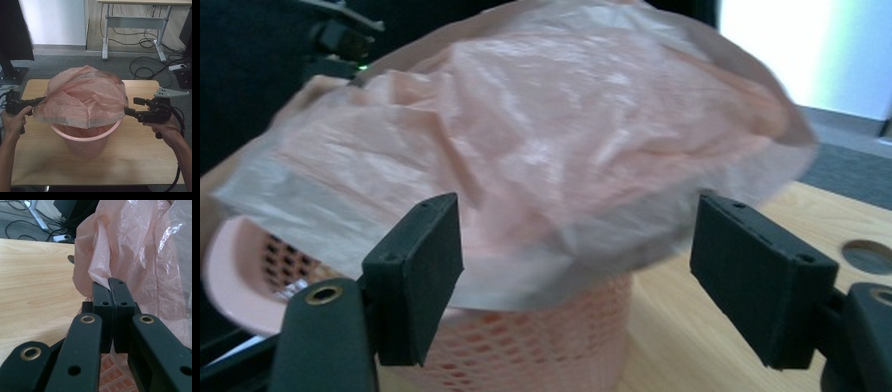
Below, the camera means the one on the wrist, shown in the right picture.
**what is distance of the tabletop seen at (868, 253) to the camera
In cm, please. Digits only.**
37.9

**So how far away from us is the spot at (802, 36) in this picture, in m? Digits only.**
1.445

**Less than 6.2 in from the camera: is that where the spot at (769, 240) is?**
Yes.

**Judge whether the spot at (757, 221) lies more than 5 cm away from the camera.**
Yes.

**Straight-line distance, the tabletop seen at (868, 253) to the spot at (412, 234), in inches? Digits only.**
19.1

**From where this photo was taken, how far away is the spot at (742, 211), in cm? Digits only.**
8.8

